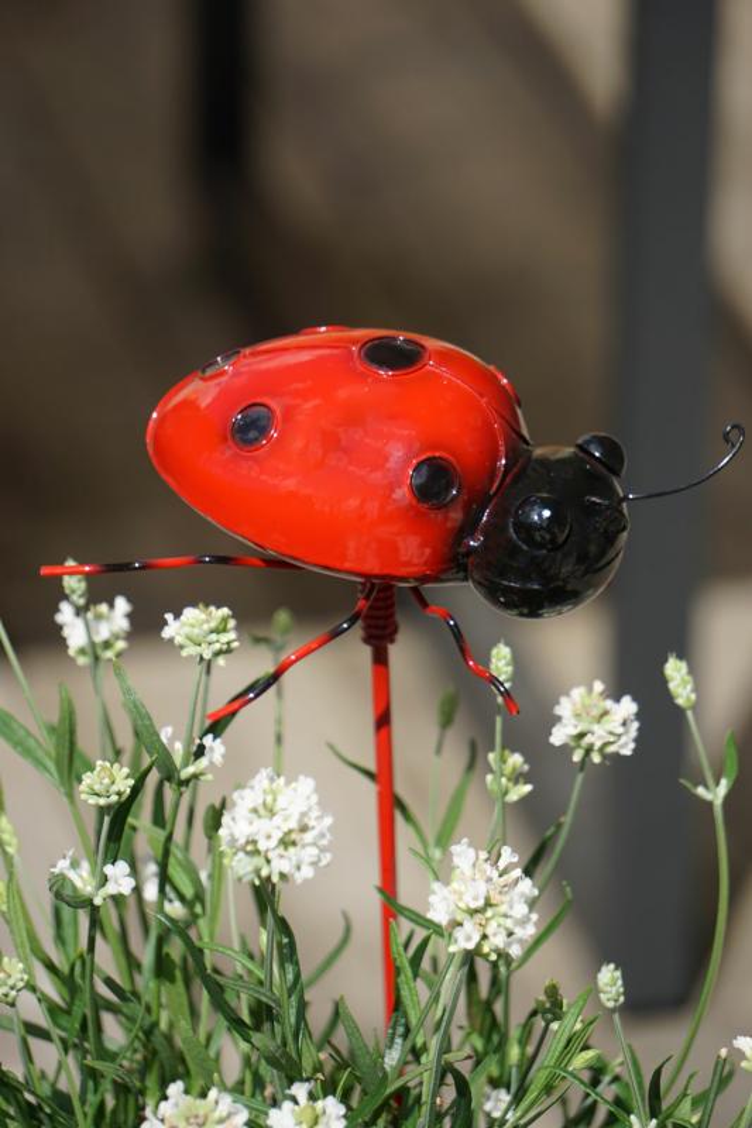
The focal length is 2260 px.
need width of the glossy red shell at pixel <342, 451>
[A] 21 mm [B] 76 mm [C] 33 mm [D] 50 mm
D
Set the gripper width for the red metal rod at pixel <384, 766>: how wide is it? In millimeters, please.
4 mm
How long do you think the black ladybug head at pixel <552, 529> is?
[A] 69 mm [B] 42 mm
B
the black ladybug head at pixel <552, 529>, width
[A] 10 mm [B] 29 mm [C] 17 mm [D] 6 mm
B
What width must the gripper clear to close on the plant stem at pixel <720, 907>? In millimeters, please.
2 mm
